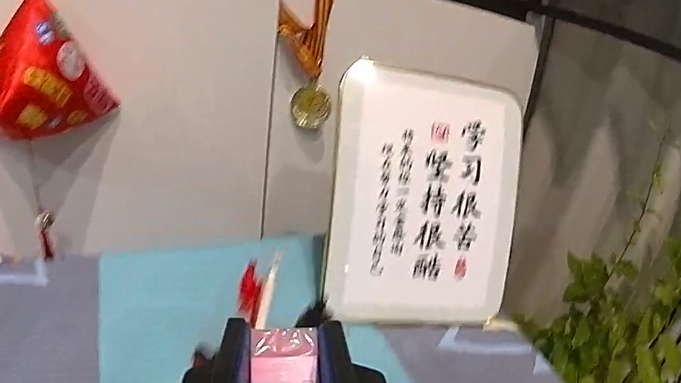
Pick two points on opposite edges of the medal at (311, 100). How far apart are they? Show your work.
Physical size: about 7.1 cm
Opposite edges: (311, 82), (311, 129)
Size in the image = 129 - 82 = 47 px
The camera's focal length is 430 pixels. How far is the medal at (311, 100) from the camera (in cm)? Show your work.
Depth = focal length * physical size / size in the image = 430 * 7.1 / 47 = 65.0 cm
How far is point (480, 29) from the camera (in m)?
0.639
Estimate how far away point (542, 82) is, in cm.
76.7
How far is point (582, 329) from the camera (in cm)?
47.7
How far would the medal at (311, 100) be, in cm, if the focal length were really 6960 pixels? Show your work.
Depth = focal length * physical size / size in the image = 6960 * 7.1 / 47 = 1051.4 cm
